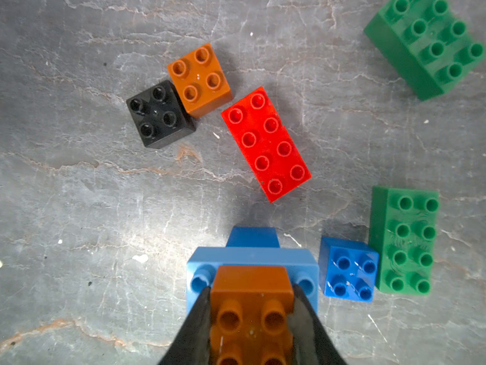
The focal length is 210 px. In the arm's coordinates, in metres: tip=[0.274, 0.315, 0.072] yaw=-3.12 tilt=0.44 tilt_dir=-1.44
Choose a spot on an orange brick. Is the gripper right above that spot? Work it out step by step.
Orange brick: at (249, 313)
Where the gripper would land: (252, 295)
Offset right in the image ≈ 0.000 m
Offset up in the image ≈ 0.002 m
Image right, in the arm's axes = (cos(yaw), sin(yaw)) = (cos(-3.12), sin(-3.12)) = (-1.000, -0.022)
Image up, in the arm's axes = (-sin(yaw), cos(yaw)) = (0.022, -1.000)
Move = offset right × image right + offset up × image up = 0.000 × (-1.000, -0.022) + 0.002 × (0.022, -1.000) = (0.000, -0.002) m
Goal = tip + move = (0.274, 0.315) + (0.000, -0.002) = (0.274, 0.313) m
Distance to move = √(0.000² + (-0.002)²) = 0.002 m
Lined up (within 0.02 m)? 0.002 < 0.02, so yes
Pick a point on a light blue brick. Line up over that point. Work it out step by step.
Light blue brick: at (249, 257)
Where the gripper would land: (252, 295)
Offset right in the image ≈ -0.002 m
Offset up in the image ≈ 0.011 m
Image right, in the arm's axes = (cos(yaw), sin(yaw)) = (cos(-3.12), sin(-3.12)) = (-1.000, -0.022)
Image up, in the arm's axes = (-sin(yaw), cos(yaw)) = (0.022, -1.000)
Move = offset right × image right + offset up × image up = -0.002 × (-1.000, -0.022) + 0.011 × (0.022, -1.000) = (0.002, -0.011) m
Goal = tip + move = (0.274, 0.315) + (0.002, -0.011) = (0.276, 0.304) m
Distance to move = √(0.002² + (-0.011)²) = 0.011 m
Lined up to begin with (within 0.02 m)? 0.011 < 0.02, so yes
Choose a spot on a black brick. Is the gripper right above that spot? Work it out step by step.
Black brick: at (158, 113)
Where the gripper would land: (252, 295)
Offset right in the image ≈ -0.063 m
Offset up in the image ≈ 0.085 m
Image right, in the arm's axes = (cos(yaw), sin(yaw)) = (cos(-3.12), sin(-3.12)) = (-1.000, -0.022)
Image up, in the arm's axes = (-sin(yaw), cos(yaw)) = (0.022, -1.000)
Move = offset right × image right + offset up × image up = -0.063 × (-1.000, -0.022) + 0.085 × (0.022, -1.000) = (0.065, -0.084) m
Goal = tip + move = (0.274, 0.315) + (0.065, -0.084) = (0.339, 0.231) m
Distance to move = √(0.065² + (-0.084)²) = 0.106 m
Lined up (within 0.02 m)? 0.106 ≥ 0.02, so no
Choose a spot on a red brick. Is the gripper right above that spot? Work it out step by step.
Red brick: at (265, 143)
Where the gripper would land: (252, 295)
Offset right in the image ≈ 0.005 m
Offset up in the image ≈ 0.068 m
Image right, in the arm's axes = (cos(yaw), sin(yaw)) = (cos(-3.12), sin(-3.12)) = (-1.000, -0.022)
Image up, in the arm's axes = (-sin(yaw), cos(yaw)) = (0.022, -1.000)
Move = offset right × image right + offset up × image up = 0.005 × (-1.000, -0.022) + 0.068 × (0.022, -1.000) = (-0.004, -0.068) m
Goal = tip + move = (0.274, 0.315) + (-0.004, -0.068) = (0.270, 0.247) m
Distance to move = √((-0.004)² + (-0.068)²) = 0.068 m
Lined up (within 0.02 m)? 0.068 ≥ 0.02, so no
